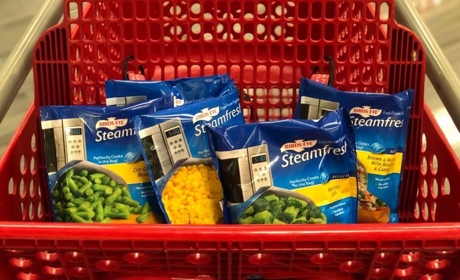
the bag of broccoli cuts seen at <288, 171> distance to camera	1100 mm
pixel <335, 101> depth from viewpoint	1195 mm
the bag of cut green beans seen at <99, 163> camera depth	1154 mm
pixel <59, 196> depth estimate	1155 mm
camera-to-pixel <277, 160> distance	1098 mm
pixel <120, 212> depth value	1138 mm
